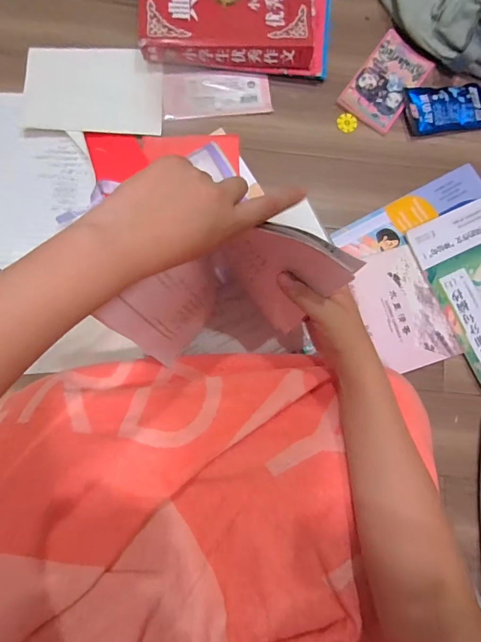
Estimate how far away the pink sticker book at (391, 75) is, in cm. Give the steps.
Endpoints: (411, 48), (358, 119)
Real span ≈ 14.3 cm
Span in the image = √((411 - 358)² + (119 - 48)²) = 89 px
Focal length ≈ 370 px
Depth = focal length × real span / span in the image = 370 × 14.3 / 89 = 59.4 cm
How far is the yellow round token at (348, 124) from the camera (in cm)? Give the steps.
Endpoints: (336, 123), (358, 123)
Real span ≈ 3.5 cm
Span in the image = 358 - 336 = 22 px
Depth = focal length × real span / span in the image = 370 × 3.5 / 22 = 58.9 cm
